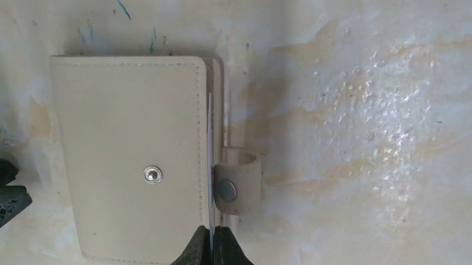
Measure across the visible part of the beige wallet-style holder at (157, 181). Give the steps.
Actual size ≈ 7.7 cm
Edge pixels: (66, 167), (222, 141)
Size in the image = √((222 - 66)² + (167 - 141)²) = 158 px
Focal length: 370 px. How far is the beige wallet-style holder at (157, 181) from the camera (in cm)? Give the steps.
Distance = focal length × actual size / size in the image = 370 × 7.7 / 158 = 18.0 cm
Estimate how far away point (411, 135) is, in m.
0.158
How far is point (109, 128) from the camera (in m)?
0.167
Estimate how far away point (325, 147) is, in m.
0.168
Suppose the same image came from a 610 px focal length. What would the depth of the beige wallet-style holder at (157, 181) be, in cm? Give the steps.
Distance = focal length × actual size / size in the image = 610 × 7.7 / 158 = 29.7 cm
